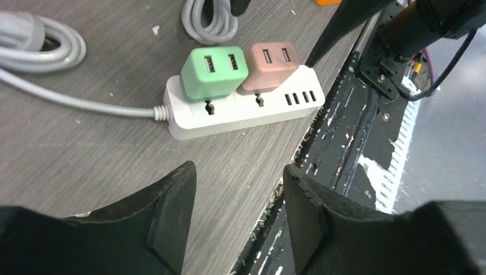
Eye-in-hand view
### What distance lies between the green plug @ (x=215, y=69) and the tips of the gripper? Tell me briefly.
My estimate: 7.0 cm.

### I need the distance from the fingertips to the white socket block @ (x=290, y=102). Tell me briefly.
It measures 12.0 cm.

